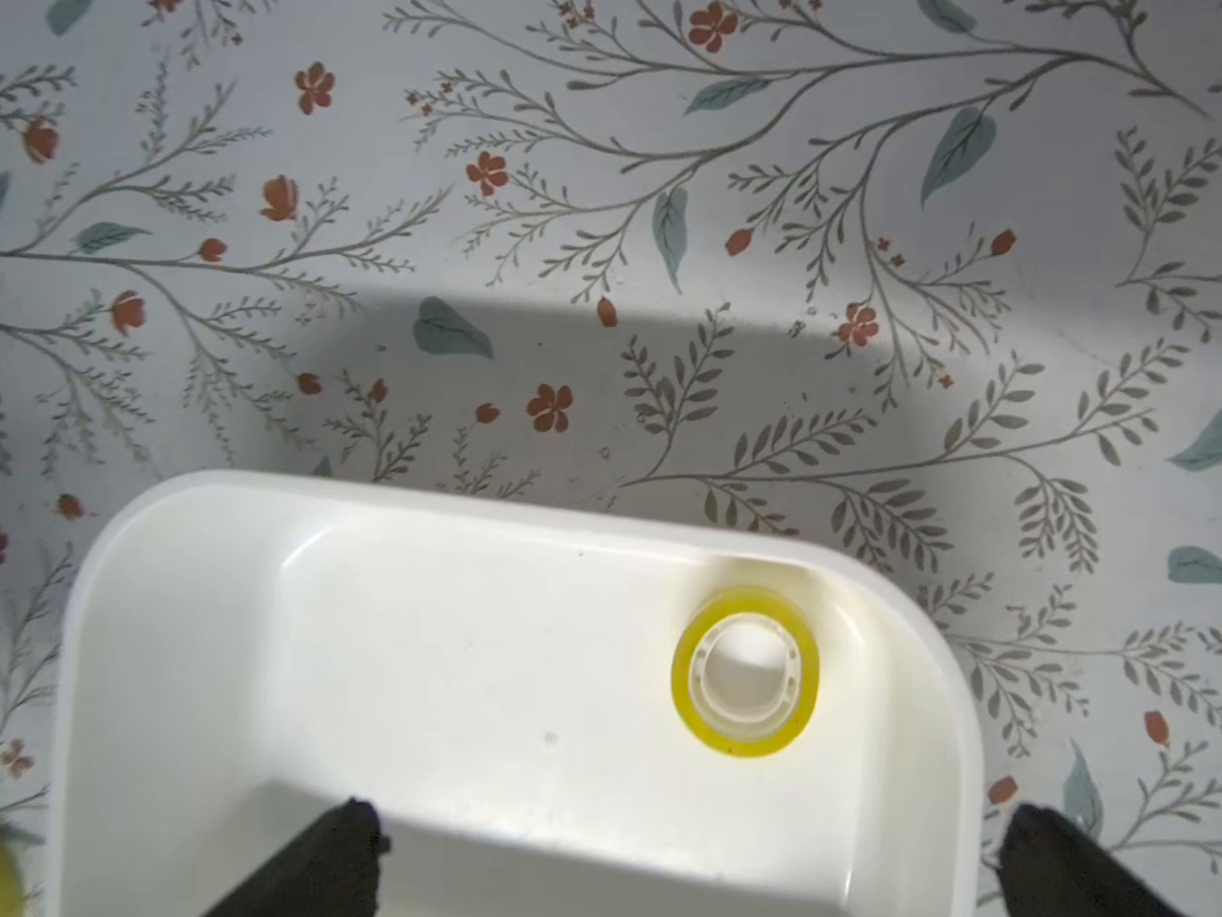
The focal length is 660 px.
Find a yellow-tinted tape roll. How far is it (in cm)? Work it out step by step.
Position in the image: (737, 602)
Edge pixels: (672, 672), (818, 672)
Apparent size = 818 - 672 = 146 px
Physical size ≈ 4.5 cm
Depth = focal length · physical size / apparent size = 660 · 4.5 / 146 = 20.3 cm
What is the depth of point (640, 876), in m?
0.225
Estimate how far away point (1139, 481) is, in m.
0.209
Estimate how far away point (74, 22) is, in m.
0.251
